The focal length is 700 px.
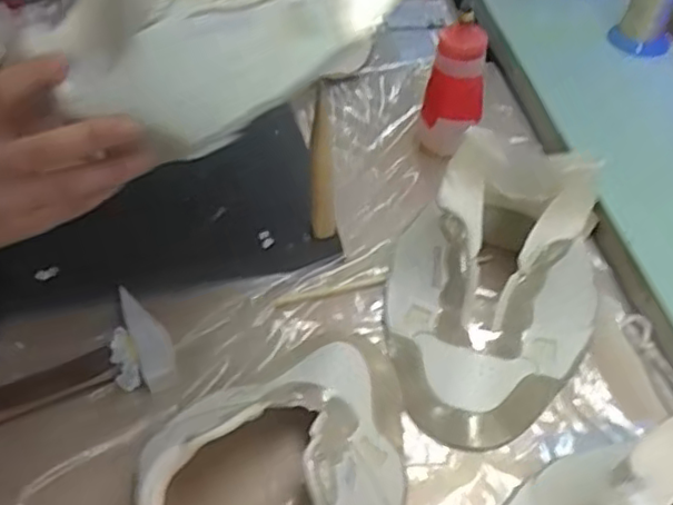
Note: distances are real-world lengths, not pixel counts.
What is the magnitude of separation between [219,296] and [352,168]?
222mm

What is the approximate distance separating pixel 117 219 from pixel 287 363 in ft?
0.595

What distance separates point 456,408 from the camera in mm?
516

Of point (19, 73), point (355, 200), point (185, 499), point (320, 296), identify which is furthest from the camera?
point (355, 200)

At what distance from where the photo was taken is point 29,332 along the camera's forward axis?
0.576 m

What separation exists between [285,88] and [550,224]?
280mm

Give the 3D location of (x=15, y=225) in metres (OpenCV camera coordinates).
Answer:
(-0.184, -0.016, 0.399)

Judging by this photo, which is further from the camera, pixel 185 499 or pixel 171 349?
pixel 171 349

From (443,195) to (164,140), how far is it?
0.268 m

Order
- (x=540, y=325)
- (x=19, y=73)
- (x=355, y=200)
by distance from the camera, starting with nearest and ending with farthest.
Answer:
(x=19, y=73) < (x=540, y=325) < (x=355, y=200)

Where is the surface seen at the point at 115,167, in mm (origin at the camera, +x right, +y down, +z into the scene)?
(-121, -47, 382)

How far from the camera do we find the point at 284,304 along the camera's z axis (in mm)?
593

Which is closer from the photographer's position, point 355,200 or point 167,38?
point 167,38

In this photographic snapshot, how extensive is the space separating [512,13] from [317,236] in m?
0.556

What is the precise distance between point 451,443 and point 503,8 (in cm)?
69.2

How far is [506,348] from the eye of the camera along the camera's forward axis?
536 millimetres

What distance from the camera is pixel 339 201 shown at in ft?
2.252

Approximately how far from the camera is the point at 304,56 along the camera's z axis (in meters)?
0.385

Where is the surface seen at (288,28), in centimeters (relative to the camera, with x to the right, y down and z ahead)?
(-2.6, -12.3, 38.6)

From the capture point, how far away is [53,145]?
363mm

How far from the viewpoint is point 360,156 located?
2.414 ft

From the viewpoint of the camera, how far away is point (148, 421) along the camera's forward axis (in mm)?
518

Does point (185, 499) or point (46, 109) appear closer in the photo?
point (46, 109)
